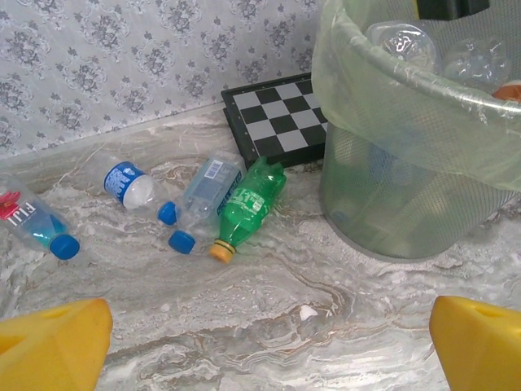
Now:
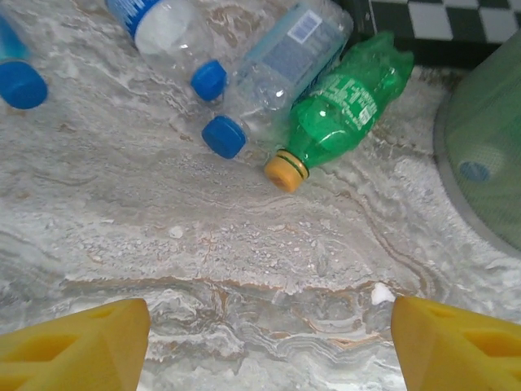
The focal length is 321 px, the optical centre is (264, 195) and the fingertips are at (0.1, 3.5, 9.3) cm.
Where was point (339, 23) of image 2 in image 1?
[233, 160]
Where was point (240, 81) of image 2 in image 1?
[189, 207]
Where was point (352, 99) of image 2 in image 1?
[246, 199]
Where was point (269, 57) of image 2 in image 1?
[196, 191]
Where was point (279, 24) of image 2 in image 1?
[201, 171]
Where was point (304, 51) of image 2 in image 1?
[215, 182]
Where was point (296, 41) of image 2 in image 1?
[210, 178]
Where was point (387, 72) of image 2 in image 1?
[265, 178]
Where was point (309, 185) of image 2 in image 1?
[244, 256]
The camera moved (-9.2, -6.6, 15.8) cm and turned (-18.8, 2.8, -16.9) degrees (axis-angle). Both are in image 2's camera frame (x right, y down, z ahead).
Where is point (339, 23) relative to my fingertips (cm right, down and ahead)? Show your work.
Match in image 1: (233, 160)
Lens distortion: small
Without the rotation = (233, 160) rotated by (18.8, -2.8, 16.9) degrees = (243, 35)
Shift in x = 243 - 339 = -96 px
Pixels from centre = 243 - 264 = -21 px
Depth = (focal length · move right - pixels from centre · move ahead) / shift = (321 · (-9.2) - (-21) · 15.8) / (-96) = (-2953.2 - (-331.8)) / (-96) = -2621.4 / (-96) = 27.3 cm
Right of the camera ≈ 6.5 cm
Down from the camera ≈ -14.9 cm
From the fingertips = (right, down, depth) - fingertips = (6.5, -14.9, 27.3) - (0.1, 3.5, 9.3) = (6.4, -18.4, 18.0) cm
Between the fingers? no
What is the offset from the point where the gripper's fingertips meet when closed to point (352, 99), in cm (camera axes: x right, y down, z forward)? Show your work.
Match in image 1: (246, 199)
Lens distortion: small
Without the rotation = (246, 199) rotated by (18.8, -2.8, 16.9) degrees = (245, 83)
Shift in x = 245 - 352 = -107 px
Pixels from centre = 245 - 264 = -19 px
Depth = (focal length · move right - pixels from centre · move ahead) / shift = (321 · (-9.2) - (-19) · 15.8) / (-107) = (-2953.2 - (-300.2)) / (-107) = -2653 / (-107) = 24.8 cm
Right of the camera = (x - centre x) · depth / focal length = (352 - 264) · 24.8 / 321 = 6.8 cm
Down from the camera = (y - centre y) · depth / focal length = (99 - 195) · 24.8 / 321 = -7.4 cm
From the fingertips = (right, down, depth) - fingertips = (6.8, -7.4, 24.8) - (0.1, 3.5, 9.3) = (6.7, -10.9, 15.5) cm
Between the fingers? no
